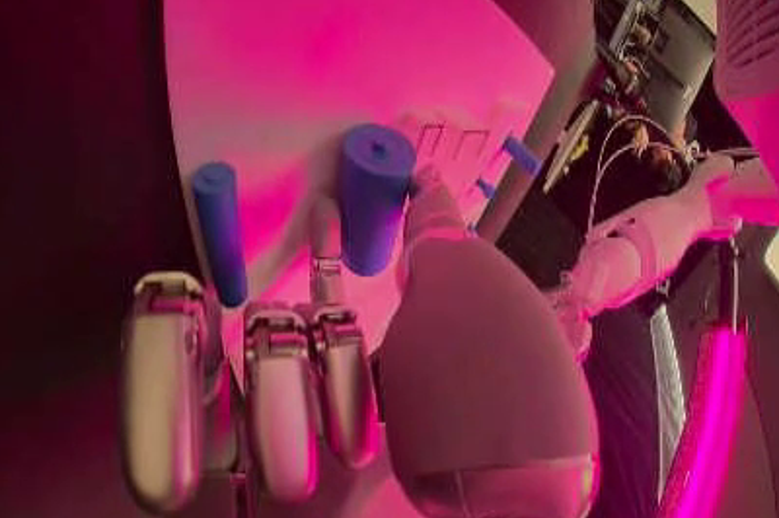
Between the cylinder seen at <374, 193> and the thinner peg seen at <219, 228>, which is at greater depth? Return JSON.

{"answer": "cylinder"}

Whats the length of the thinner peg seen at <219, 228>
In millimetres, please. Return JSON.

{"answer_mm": 49}

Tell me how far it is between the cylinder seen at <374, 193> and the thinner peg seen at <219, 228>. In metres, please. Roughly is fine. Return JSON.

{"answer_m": 0.06}

